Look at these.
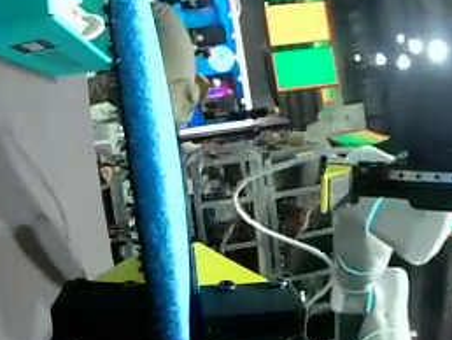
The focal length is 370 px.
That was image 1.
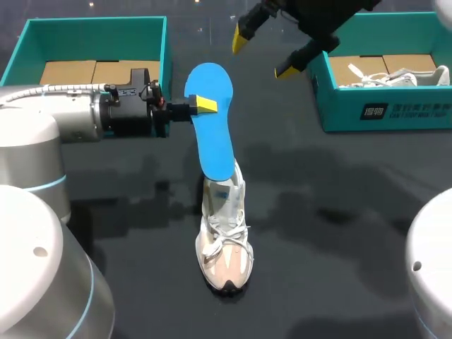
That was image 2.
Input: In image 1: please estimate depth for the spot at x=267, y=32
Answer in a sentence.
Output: The spot at x=267, y=32 lies at roughly 7.32 m from the camera.
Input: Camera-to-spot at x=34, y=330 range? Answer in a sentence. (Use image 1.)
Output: The z-distance from the camera to the spot at x=34, y=330 is 0.48 m.
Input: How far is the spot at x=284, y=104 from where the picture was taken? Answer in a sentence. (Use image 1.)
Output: From the lens, the spot at x=284, y=104 is about 7.75 m away.
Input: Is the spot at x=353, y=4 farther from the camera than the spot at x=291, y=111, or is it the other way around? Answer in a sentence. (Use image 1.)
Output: Comparing the spot at x=291, y=111 and the spot at x=353, y=4, the more distant object is the spot at x=291, y=111.
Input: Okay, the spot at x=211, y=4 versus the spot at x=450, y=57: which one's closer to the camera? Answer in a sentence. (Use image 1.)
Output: The spot at x=211, y=4 and the spot at x=450, y=57 differ in depth, and the closer of them is the spot at x=450, y=57.
